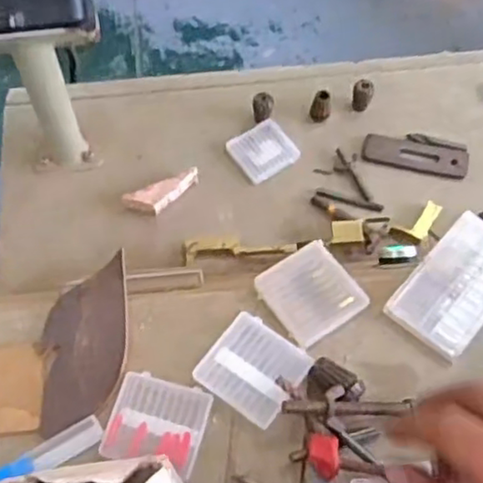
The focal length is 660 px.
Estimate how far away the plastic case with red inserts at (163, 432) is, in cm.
38.1
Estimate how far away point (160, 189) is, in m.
0.602
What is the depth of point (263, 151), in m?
0.634
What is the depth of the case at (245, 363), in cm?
39.1
